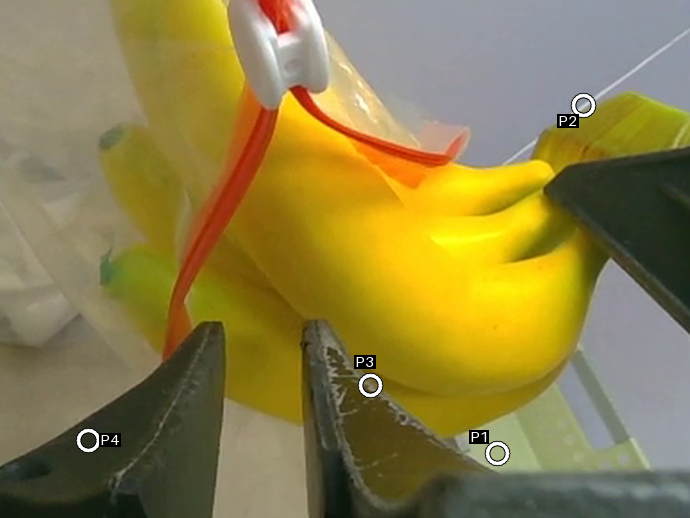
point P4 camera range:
8.3 cm
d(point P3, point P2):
87.2 cm
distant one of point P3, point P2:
point P2
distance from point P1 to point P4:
53.6 cm
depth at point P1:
57.9 cm
